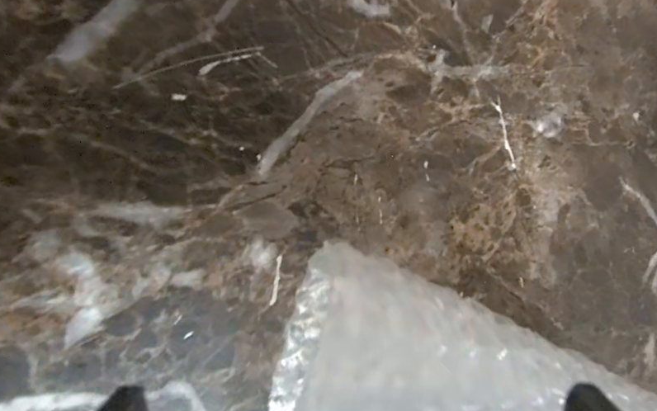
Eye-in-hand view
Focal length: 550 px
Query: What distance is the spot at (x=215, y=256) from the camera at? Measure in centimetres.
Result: It's 14.6 cm away.
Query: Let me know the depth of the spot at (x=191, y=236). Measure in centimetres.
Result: Somewhere near 14.2 cm.
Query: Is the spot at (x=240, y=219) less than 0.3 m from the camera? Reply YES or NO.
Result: YES
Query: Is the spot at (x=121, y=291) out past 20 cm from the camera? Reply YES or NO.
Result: NO
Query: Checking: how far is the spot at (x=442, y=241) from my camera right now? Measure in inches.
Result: About 7.3 in from the camera.
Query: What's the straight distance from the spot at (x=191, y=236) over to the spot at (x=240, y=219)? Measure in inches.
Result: I'd say 0.5 in.
